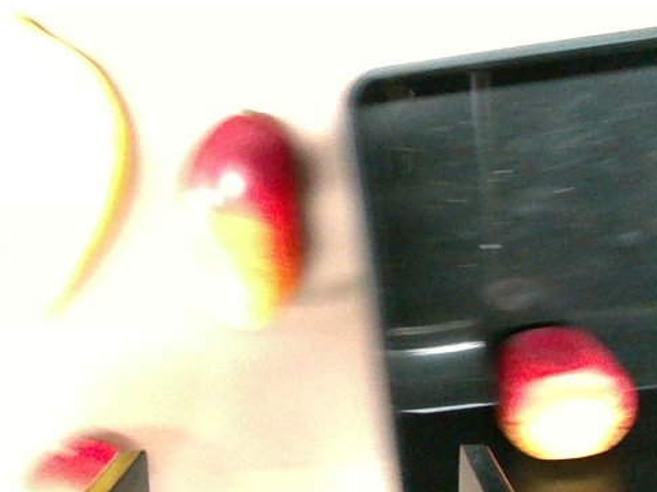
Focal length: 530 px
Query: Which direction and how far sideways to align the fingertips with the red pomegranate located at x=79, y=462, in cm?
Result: left by 16.3 cm
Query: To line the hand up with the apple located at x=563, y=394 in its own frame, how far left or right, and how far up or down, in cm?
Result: right by 13.2 cm; down by 2.2 cm
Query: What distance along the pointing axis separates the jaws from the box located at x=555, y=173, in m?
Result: approximately 0.148 m
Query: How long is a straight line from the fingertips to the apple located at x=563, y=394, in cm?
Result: approximately 18.1 cm
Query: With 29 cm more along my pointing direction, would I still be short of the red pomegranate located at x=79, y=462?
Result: no
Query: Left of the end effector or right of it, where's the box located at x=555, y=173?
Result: right
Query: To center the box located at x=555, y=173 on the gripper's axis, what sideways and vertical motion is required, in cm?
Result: right by 13.4 cm; up by 10.0 cm
